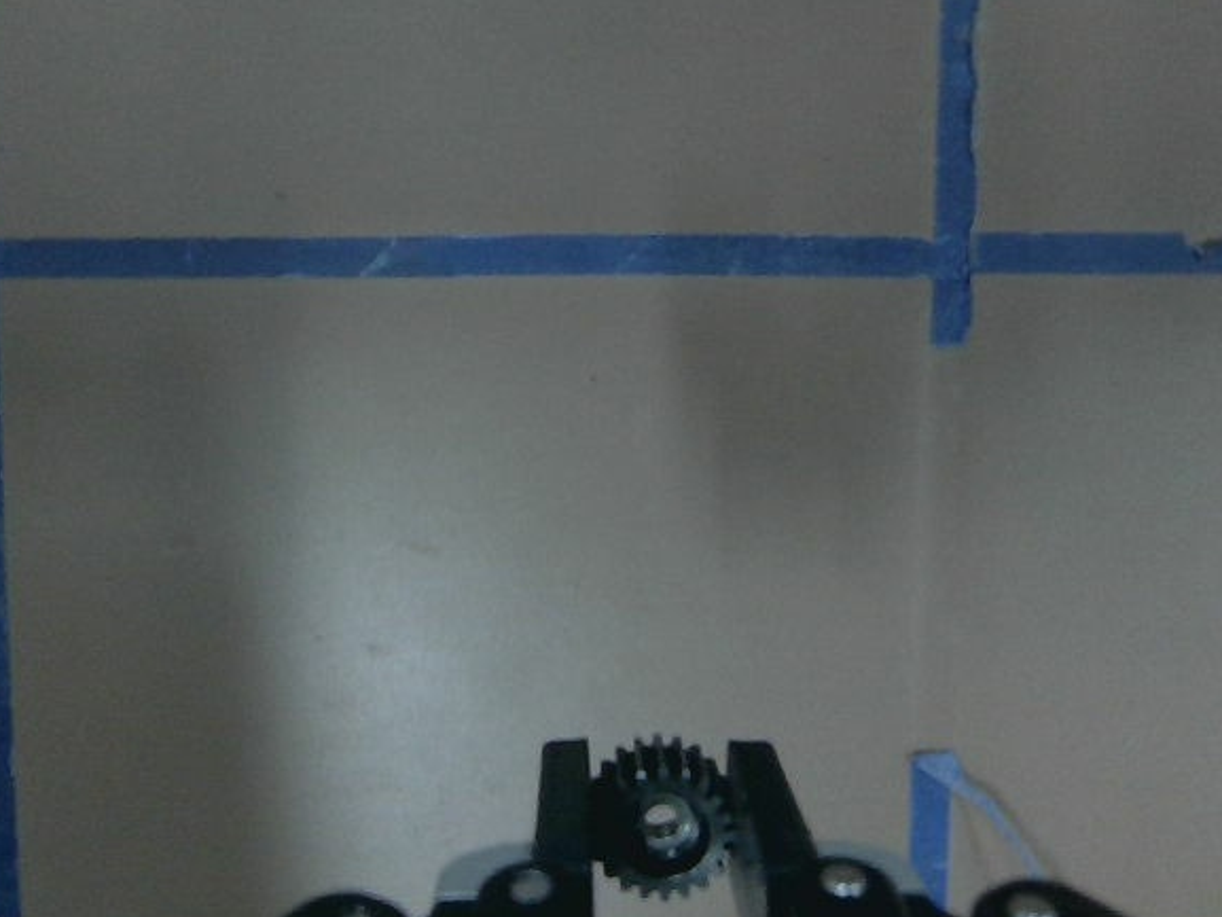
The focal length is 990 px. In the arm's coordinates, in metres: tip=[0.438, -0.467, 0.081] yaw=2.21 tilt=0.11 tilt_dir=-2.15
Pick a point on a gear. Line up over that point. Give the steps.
Gear: pixel (661, 814)
Spot straight below the gripper: (657, 803)
Offset right in the picture ≈ 0.000 m
Offset up in the picture ≈ 0.000 m
Picture right, in the arm's axes = (cos(yaw), sin(yaw)) = (cos(2.21), sin(2.21)) = (-0.597, 0.803)
Picture up, in the arm's axes = (-sin(yaw), cos(yaw)) = (-0.803, -0.597)
Move = offset right · picture right + offset up · picture up = 0.000 · (-0.597, 0.803) + 0.000 · (-0.803, -0.597) = (0.000, 0.000) m
New position = tip + move = (0.438, -0.467) + (0.000, 0.000) = (0.438, -0.467) m
Length of the move = √(0.000² + 0.000²) = 0.000 m
Already lined up (within 0.02 m)? 0.000 < 0.02, so yes
